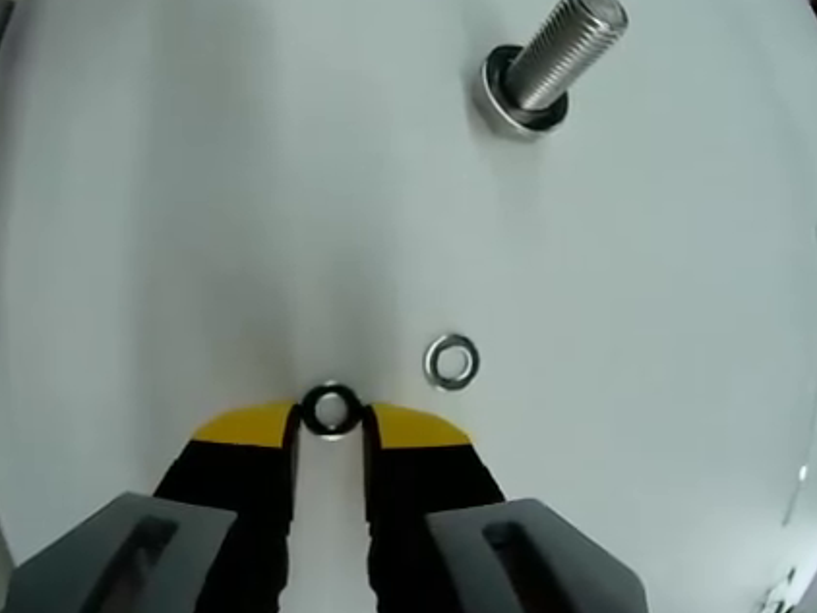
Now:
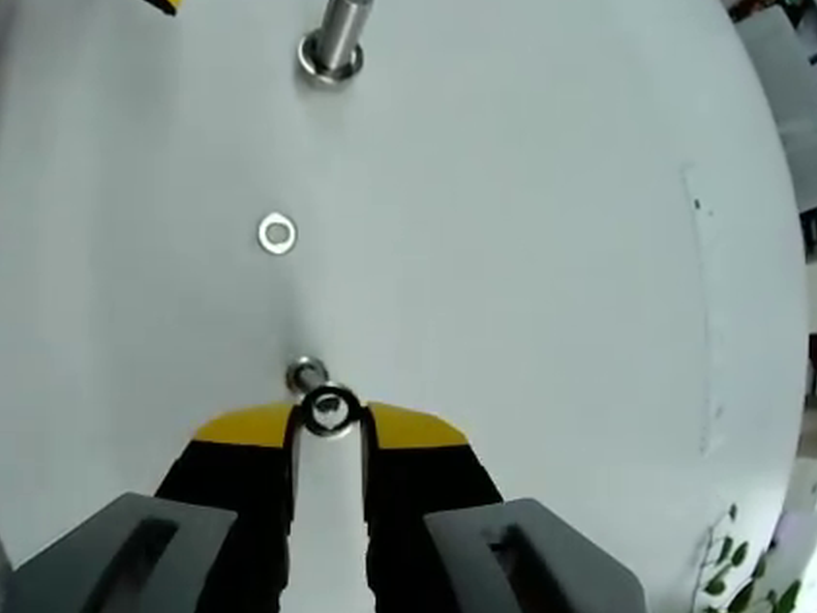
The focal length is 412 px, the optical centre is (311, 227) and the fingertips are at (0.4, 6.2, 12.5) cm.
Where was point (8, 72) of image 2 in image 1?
[33, 67]
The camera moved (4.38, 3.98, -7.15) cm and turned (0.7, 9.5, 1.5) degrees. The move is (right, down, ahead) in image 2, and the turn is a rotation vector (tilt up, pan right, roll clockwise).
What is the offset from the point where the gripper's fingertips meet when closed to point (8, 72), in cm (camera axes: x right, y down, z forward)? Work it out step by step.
Match in image 1: (33, 67)
Lens distortion: too large to triangulate
Depth by eye ≈ 19.5 cm
Right of the camera ≈ -19.2 cm
Down from the camera ≈ -9.8 cm
Offset = (right, down, depth) − fingertips = (-19.2, -9.8, 19.5) − (0.4, 6.2, 12.5) = (-19.6, -16.0, 7.0) cm
Would the fingertips close on that exact spot? no
